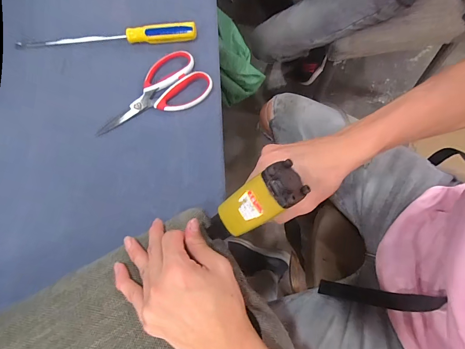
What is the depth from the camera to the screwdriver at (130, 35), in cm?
48.2
